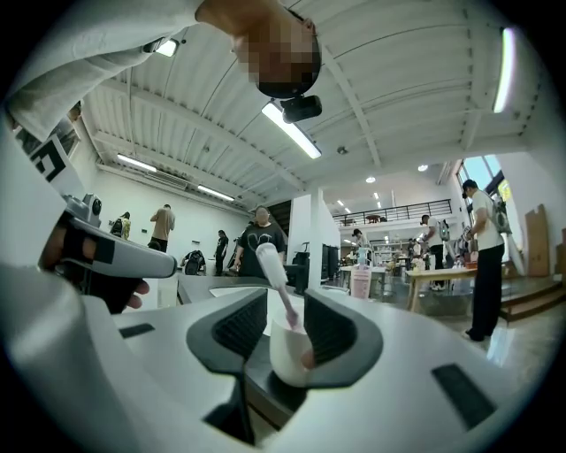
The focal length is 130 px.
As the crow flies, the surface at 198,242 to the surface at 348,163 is 434cm.
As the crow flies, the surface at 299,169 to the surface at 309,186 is 46cm.
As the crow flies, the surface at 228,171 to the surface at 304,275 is 307cm.
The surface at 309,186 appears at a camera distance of 301cm.
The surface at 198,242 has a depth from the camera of 346cm.
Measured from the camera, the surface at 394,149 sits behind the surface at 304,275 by 130cm.
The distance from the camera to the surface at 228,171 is 288cm.
